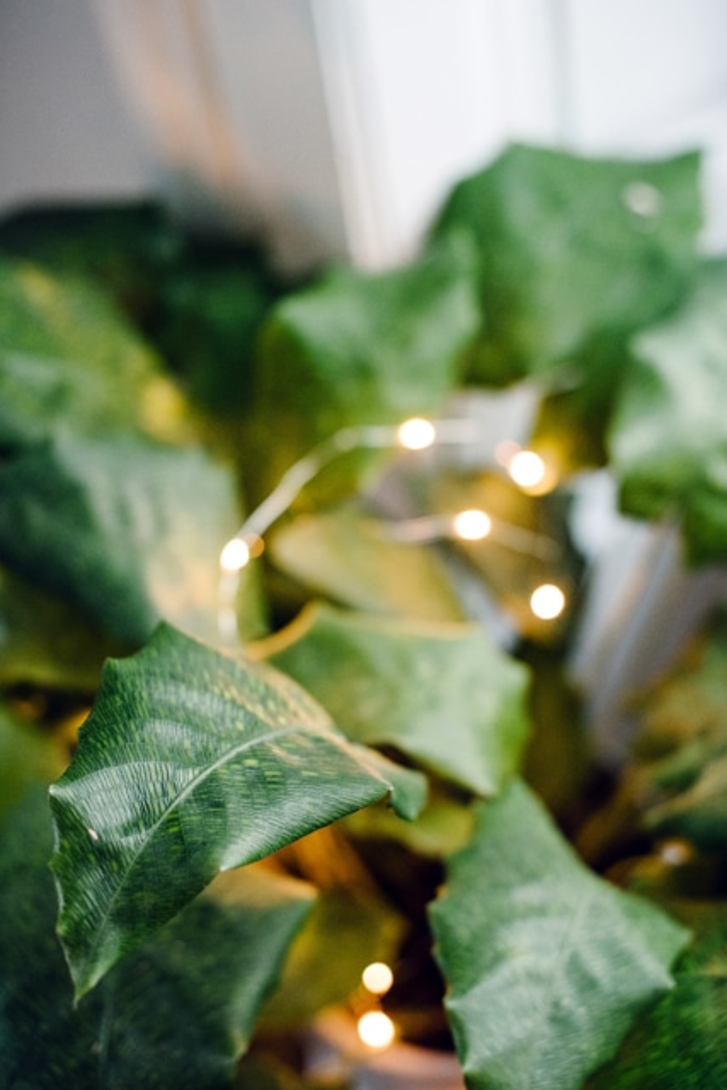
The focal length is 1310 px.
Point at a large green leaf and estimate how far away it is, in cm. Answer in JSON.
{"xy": [191, 789], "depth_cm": 30.6}
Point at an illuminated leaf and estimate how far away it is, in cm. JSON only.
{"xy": [414, 690], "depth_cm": 41.9}
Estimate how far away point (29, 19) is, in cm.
52.4
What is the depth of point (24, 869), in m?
0.400
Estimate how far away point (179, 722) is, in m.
0.319
